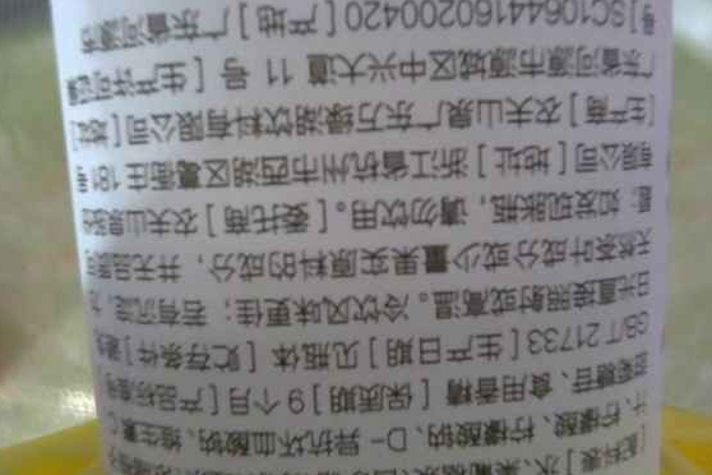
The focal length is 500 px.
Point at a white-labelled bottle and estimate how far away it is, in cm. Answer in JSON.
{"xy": [356, 197], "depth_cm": 5.3}
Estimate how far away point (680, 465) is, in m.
0.06
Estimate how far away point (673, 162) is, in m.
0.28
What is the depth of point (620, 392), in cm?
6.1
